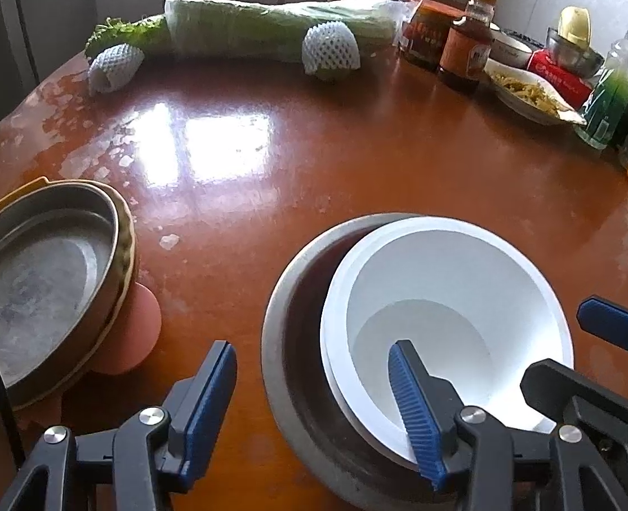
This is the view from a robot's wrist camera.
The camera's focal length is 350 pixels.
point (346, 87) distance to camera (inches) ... 13.9
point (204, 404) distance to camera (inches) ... 3.3
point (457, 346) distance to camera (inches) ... 6.2
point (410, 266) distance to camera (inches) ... 6.2
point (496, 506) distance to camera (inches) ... 1.8
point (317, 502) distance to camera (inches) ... 5.1
